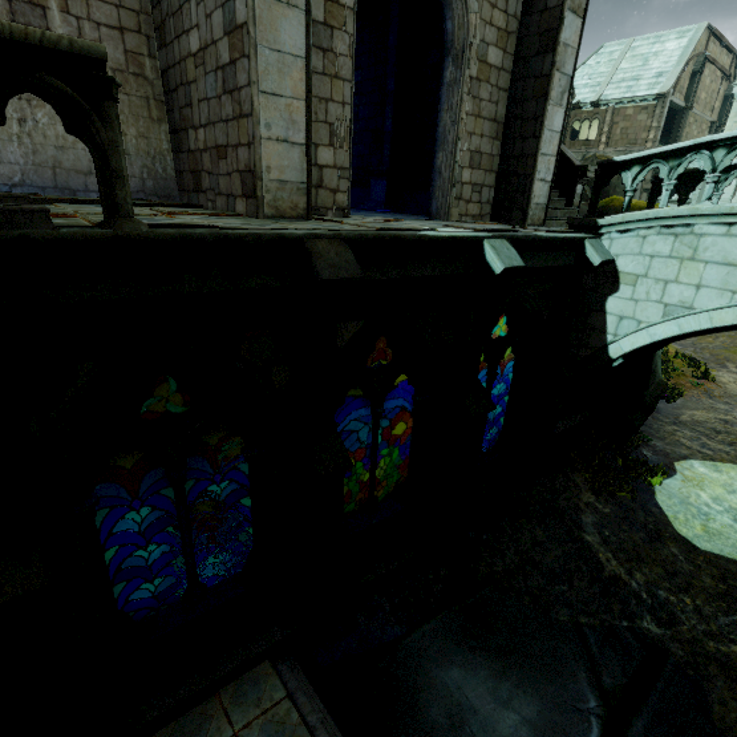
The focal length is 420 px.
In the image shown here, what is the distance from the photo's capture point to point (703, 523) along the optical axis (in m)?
9.58

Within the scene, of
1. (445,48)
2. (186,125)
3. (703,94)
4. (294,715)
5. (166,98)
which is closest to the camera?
(294,715)

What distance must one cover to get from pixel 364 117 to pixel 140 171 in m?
8.34

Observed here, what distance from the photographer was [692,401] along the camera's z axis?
16.2m

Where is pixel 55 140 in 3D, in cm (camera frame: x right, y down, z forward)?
(-523, -382, 747)

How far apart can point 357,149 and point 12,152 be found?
32.4 ft

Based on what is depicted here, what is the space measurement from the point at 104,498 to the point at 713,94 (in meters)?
60.1

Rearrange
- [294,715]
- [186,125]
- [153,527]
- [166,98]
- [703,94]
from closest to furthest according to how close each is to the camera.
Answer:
[294,715] < [186,125] < [166,98] < [153,527] < [703,94]

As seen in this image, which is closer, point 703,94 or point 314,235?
point 314,235

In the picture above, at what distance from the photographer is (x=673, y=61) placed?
36168 mm

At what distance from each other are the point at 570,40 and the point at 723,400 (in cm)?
1502

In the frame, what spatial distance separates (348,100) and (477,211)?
4246mm

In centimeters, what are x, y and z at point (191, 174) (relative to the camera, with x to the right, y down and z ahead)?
(-320, -353, 800)

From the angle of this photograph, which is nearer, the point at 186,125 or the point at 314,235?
the point at 314,235

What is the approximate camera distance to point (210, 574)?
6.56 meters

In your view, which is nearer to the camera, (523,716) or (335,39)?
(523,716)

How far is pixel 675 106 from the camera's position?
3708 centimetres

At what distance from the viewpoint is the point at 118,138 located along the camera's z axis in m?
3.60

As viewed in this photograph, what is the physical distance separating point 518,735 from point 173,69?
39.1 feet

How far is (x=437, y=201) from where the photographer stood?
9793 mm

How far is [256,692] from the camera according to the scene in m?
6.04

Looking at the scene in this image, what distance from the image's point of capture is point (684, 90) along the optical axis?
37323 mm

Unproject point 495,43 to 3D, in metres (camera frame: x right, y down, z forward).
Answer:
(2.73, -6.90, 9.06)
